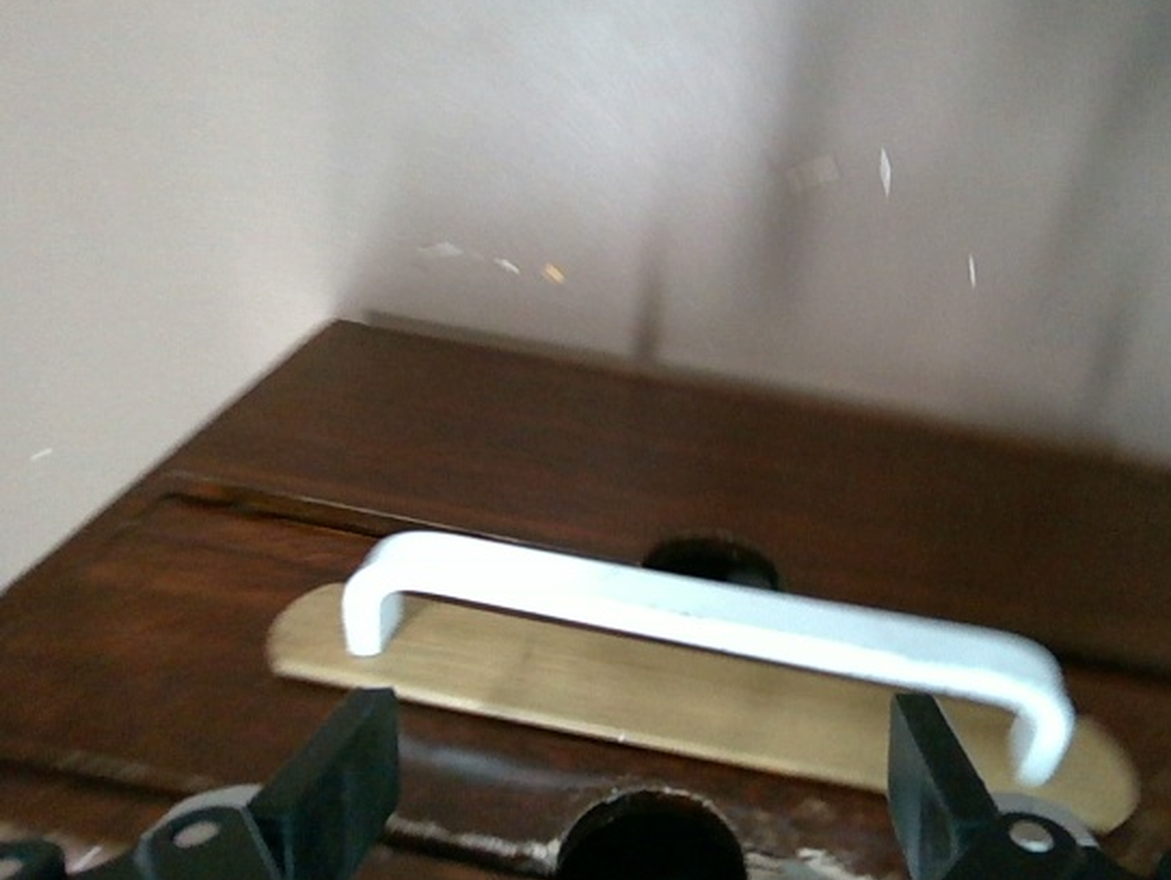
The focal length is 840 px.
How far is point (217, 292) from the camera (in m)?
0.338
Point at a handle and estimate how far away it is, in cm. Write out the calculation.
Position in the image: (711, 612)
Edges: (346, 581), (1074, 719)
Size in the image = sqrt((1074 - 346)**2 + (719 - 581)**2) = 741 px
Actual size ~ 16.2 cm
Distance from the camera = focal length * actual size / size in the image = 840 * 16.2 / 741 = 18.4 cm
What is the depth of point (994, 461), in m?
0.302
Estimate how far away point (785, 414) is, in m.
0.312
